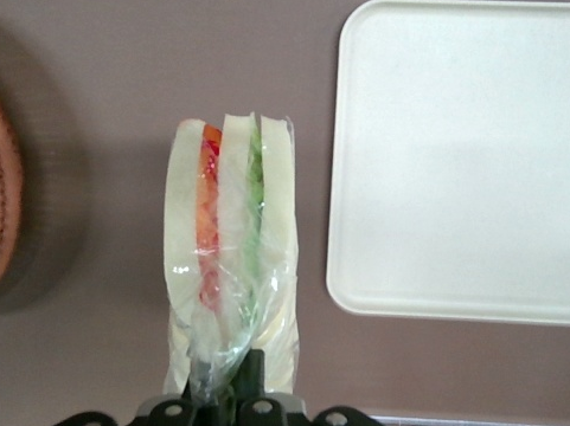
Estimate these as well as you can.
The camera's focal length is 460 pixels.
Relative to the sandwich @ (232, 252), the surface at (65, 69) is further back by 251 mm.
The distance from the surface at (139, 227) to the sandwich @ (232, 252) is 310 mm.
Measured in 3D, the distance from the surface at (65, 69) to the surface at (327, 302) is 310 mm.
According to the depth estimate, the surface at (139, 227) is 428 mm from the camera.
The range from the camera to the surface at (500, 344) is 434 mm.
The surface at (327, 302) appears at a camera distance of 435 mm.
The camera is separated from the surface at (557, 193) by 388 mm.
